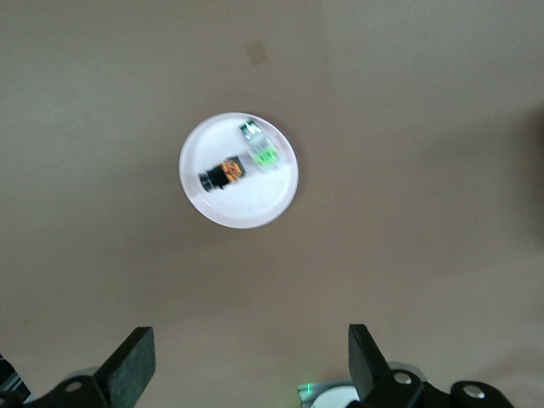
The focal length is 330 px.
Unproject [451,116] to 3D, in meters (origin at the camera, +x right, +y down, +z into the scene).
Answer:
(0.264, -0.136, 0.487)

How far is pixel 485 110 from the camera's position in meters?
0.482

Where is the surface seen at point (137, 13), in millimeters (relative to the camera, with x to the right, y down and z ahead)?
(-192, -272, 456)

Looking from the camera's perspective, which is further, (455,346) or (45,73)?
(455,346)

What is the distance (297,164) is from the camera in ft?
1.681

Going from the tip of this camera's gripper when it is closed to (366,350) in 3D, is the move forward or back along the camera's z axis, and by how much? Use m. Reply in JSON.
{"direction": "back", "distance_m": 0.041}

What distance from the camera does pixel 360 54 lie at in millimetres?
463

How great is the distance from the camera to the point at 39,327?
0.659 meters

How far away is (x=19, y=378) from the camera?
712mm

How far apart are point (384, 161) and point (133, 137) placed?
396mm

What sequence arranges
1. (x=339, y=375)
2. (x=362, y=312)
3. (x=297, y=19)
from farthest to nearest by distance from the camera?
(x=339, y=375), (x=362, y=312), (x=297, y=19)

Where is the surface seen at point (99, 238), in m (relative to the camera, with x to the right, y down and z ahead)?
(-0.311, 0.055, 0.583)

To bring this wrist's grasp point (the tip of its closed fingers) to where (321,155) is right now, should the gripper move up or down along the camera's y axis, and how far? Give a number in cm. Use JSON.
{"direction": "up", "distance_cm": 14.4}

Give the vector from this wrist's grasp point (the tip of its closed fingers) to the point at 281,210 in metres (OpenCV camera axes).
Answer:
(0.022, -0.058, 0.371)

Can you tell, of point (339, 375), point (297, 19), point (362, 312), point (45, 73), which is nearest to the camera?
point (297, 19)

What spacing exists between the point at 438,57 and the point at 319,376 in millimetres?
617

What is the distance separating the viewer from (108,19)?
1.510 feet

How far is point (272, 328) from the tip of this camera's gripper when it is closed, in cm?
50.3

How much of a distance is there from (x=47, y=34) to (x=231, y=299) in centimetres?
51.0

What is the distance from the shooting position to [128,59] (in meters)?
0.478

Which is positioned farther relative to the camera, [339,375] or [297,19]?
[339,375]

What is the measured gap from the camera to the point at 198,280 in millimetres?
606

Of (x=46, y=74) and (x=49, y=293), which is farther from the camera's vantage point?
(x=49, y=293)

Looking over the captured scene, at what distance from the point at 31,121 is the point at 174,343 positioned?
0.473 m

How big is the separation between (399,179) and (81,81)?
511mm

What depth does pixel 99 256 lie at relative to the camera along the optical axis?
596 millimetres

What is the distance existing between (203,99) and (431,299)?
524mm
